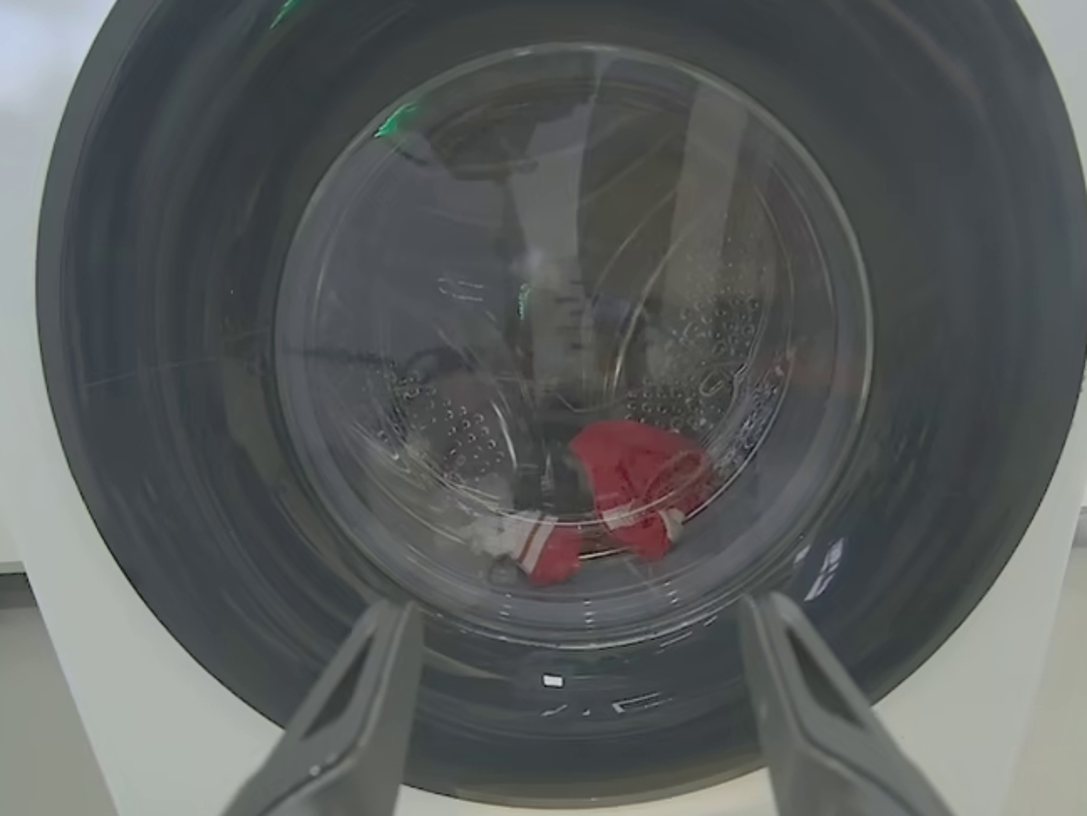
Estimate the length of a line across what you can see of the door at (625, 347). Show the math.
Physical size ≈ 44.3 cm
Edge pixels: (42, 347), (1086, 347)
Apparent size = 1086 - 42 = 1044 px
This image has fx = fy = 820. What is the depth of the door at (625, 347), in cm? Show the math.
Depth = focal length · physical size / apparent size = 820 · 44.3 / 1044 = 34.8 cm
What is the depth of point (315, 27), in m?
0.296
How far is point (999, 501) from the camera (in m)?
0.392
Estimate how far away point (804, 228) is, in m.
0.385
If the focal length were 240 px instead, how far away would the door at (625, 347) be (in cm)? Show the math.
Depth = focal length · physical size / apparent size = 240 · 44.3 / 1044 = 10.2 cm
